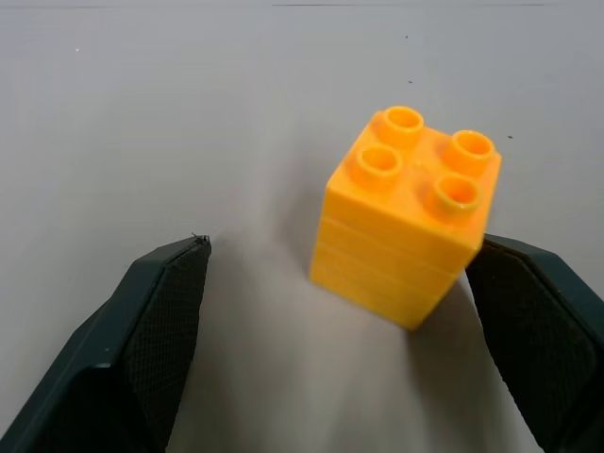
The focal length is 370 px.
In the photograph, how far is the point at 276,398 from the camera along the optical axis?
8.2 cm

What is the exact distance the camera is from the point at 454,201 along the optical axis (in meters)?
0.067

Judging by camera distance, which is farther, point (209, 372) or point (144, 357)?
point (209, 372)

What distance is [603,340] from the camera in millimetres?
56

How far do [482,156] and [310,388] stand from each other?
0.062m

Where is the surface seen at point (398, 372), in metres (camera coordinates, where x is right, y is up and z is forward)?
(0.023, -0.034, 0.087)

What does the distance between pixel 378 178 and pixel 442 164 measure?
1.7 cm

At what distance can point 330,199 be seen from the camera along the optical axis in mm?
75

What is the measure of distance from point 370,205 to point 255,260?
0.042 meters

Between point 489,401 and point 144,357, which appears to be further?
point 489,401

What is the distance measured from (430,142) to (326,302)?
0.046 m

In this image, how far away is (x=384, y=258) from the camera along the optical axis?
7.9cm

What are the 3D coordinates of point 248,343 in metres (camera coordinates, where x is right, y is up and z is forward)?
(-0.013, -0.028, 0.089)

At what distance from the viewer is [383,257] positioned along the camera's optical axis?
0.079m

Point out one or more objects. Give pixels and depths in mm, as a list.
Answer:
- yellow-orange cube (409,214): 70 mm

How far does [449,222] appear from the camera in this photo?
0.226 ft

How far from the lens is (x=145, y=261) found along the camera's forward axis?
0.239 ft

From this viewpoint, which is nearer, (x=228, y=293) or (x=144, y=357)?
(x=144, y=357)
